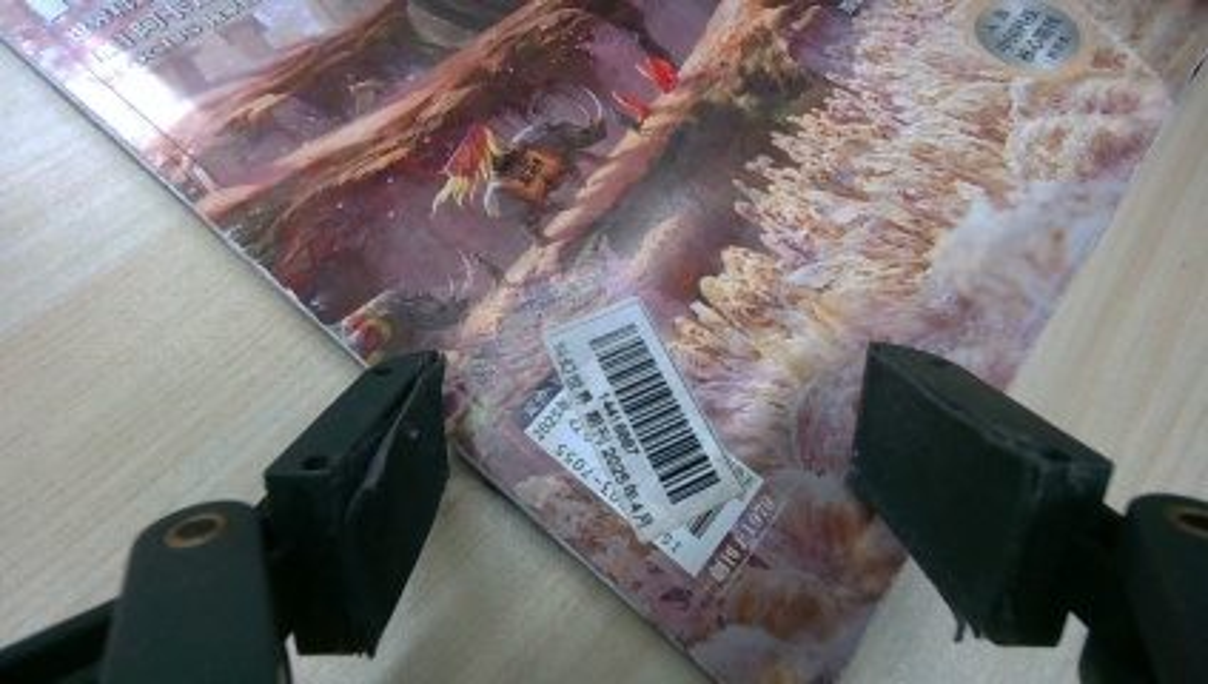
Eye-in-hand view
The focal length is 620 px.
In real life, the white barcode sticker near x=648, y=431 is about 4.0 centimetres long.
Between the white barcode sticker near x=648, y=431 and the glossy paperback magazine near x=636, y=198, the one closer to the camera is the white barcode sticker.
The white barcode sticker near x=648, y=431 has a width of 2.0 centimetres.
